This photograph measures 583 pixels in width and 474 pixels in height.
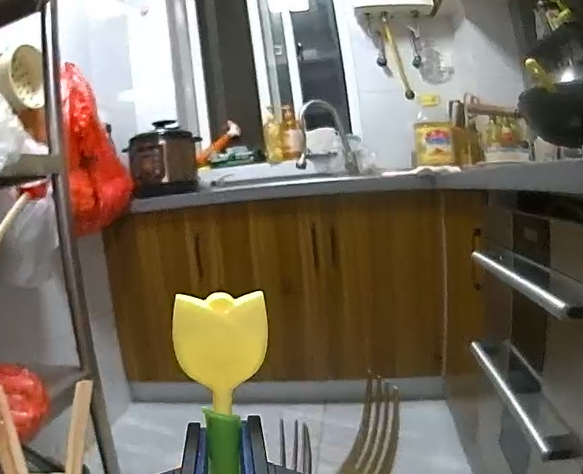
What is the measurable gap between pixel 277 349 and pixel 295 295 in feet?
0.68

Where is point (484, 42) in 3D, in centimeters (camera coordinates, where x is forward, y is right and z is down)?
(174.8, 80.9, -82.3)

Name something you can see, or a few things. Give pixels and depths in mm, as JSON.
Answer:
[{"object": "tulip utensil", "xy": [221, 342], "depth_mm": 118}, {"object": "counter", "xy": [496, 180], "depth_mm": 857}]

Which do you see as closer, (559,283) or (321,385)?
(559,283)

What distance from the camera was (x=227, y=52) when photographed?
2.25 meters

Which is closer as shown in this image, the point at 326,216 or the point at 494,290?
the point at 494,290

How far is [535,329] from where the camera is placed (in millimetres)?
738

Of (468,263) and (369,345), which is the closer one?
(468,263)

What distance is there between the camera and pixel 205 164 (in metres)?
2.23

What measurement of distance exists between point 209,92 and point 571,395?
210.1 cm

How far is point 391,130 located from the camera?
2.06 m

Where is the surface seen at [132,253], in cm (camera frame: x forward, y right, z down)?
(166.5, -57.5, 5.1)

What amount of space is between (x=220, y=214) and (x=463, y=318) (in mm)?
855

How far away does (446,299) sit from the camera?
1.55m

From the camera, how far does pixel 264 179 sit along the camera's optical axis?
205.0 centimetres

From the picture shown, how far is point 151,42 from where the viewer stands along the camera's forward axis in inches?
79.29

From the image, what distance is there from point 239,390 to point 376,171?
1.04 meters

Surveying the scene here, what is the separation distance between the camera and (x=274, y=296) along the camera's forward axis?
162.3cm
